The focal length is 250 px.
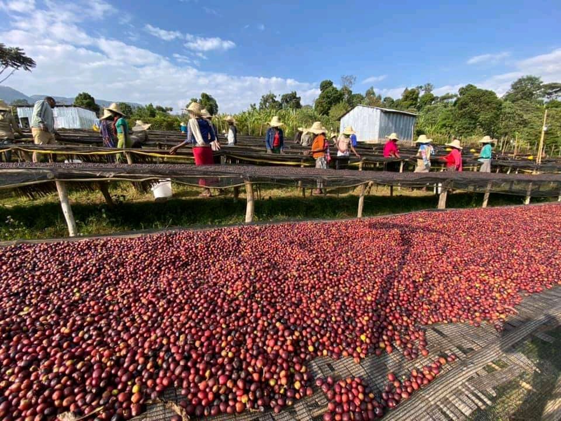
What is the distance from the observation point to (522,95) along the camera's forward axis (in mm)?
48438

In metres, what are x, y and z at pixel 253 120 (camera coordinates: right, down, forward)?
(-1.91, -6.49, 18.00)

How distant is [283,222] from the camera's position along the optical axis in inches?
143

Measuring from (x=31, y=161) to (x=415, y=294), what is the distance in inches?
257

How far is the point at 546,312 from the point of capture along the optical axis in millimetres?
1851

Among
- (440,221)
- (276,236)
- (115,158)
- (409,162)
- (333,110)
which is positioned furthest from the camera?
(333,110)

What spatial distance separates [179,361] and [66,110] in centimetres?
2714

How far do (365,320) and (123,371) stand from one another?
4.67 ft

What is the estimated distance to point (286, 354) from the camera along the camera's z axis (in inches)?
54.6

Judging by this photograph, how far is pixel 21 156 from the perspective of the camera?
531 cm

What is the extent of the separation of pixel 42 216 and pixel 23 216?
0.25 metres

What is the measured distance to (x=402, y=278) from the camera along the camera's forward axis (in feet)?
7.27

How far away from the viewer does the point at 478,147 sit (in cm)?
1839

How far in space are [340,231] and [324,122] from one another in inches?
847

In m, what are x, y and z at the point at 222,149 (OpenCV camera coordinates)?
(-1.24, -1.30, 5.32)

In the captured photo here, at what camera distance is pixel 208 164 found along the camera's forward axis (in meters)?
4.52

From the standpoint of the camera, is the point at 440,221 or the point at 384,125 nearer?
the point at 440,221

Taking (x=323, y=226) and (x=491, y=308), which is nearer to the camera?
(x=491, y=308)

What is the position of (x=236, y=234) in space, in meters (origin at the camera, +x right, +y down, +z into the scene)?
(-0.53, 0.29, 3.02)

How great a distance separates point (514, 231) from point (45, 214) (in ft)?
22.7

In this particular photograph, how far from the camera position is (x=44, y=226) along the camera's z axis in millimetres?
3533

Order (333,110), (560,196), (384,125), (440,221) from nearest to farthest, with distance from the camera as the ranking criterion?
(440,221) → (560,196) → (384,125) → (333,110)

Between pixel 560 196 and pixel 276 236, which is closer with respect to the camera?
pixel 276 236
